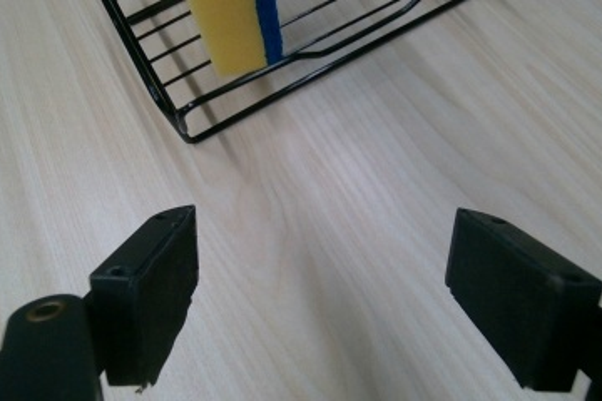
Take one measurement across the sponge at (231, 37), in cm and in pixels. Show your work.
Physical size ≈ 3.3 cm
Endpoints: (203, 37), (280, 37)
Size in the image = 280 − 203 = 77 px
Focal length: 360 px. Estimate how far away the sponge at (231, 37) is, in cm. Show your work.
Depth = focal length × physical size / size in the image = 360 × 3.3 / 77 = 15.4 cm
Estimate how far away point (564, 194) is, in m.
0.18
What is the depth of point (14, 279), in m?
0.19
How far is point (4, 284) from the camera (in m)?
0.19
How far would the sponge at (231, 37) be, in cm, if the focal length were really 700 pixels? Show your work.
Depth = focal length × physical size / size in the image = 700 × 3.3 / 77 = 30.0 cm
